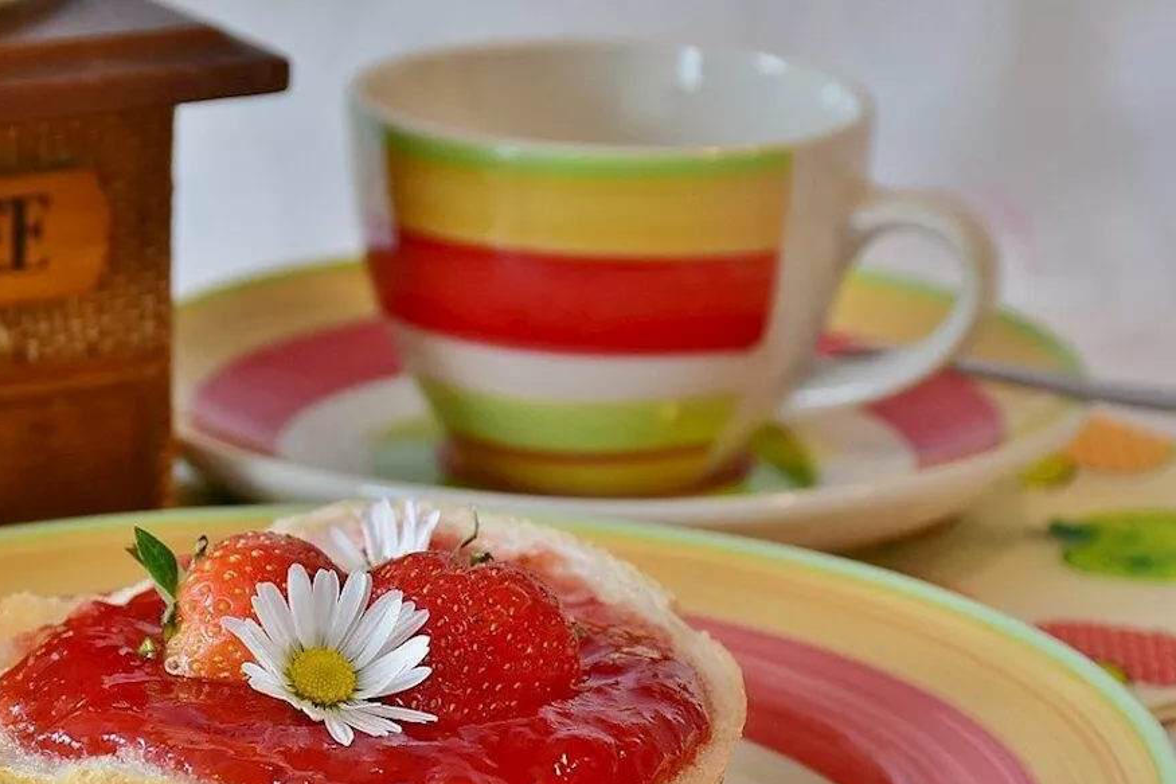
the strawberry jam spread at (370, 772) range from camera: 39.2 cm
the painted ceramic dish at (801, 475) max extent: 14.9 cm
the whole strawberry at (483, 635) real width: 2.5 cm
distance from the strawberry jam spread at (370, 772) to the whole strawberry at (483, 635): 2.4 cm
